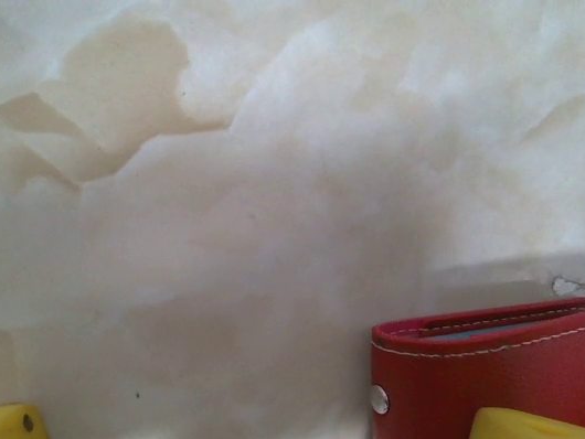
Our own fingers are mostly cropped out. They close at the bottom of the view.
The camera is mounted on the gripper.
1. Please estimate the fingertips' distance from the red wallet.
About 6.6 cm
